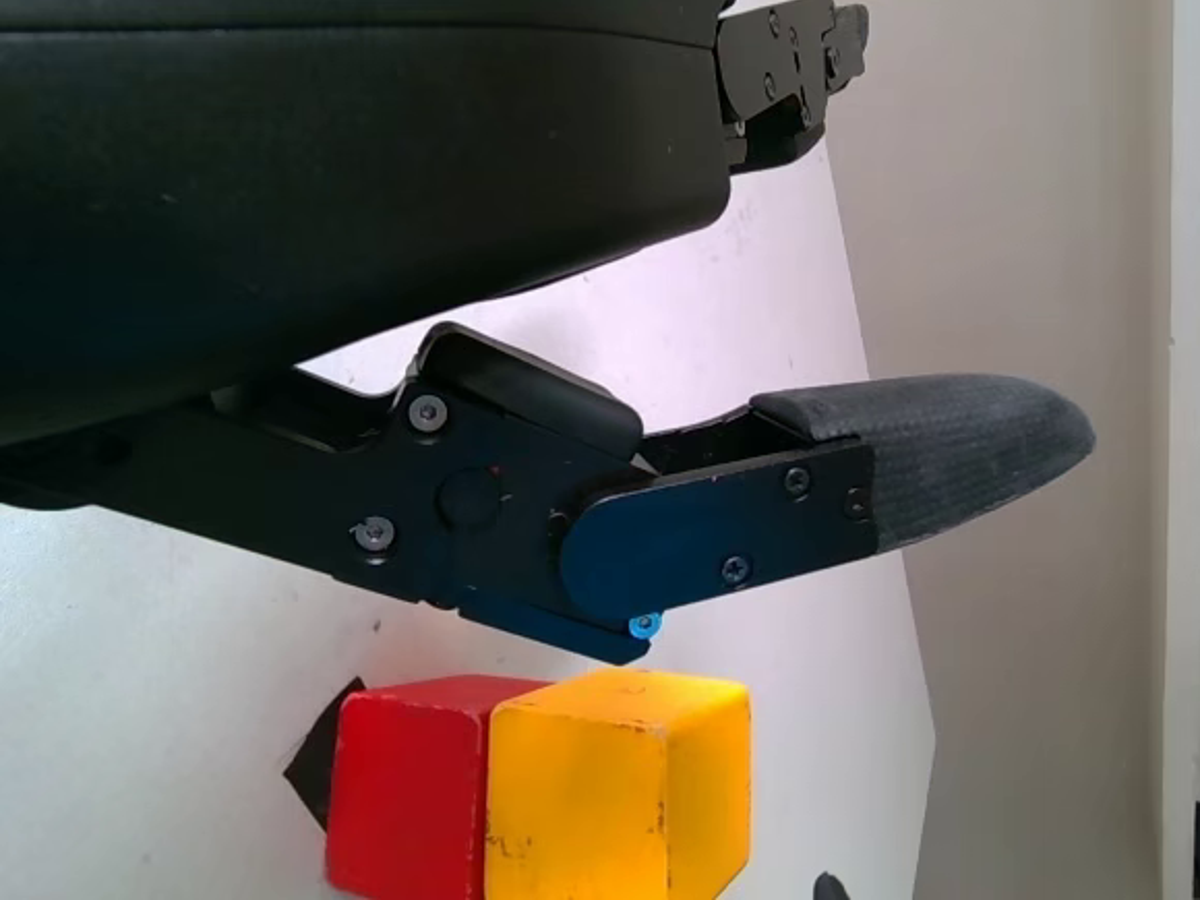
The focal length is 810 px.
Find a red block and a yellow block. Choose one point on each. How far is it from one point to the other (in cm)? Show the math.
Red block: at (406, 818), depth ≈ 18.9 cm
Yellow block: at (617, 766), depth ≈ 17.4 cm
Gap in the image plane ≈ 5.4 cm
Depth gap = 18.9 − 17.4 = 1.5 cm
Straight-line distance = √(gap in the image plane² + depth gap²) = √(5.4² + 1.5²) = 5.6 cm
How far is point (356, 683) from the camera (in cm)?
20.8
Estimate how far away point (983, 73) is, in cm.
54.7
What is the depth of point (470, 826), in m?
0.182
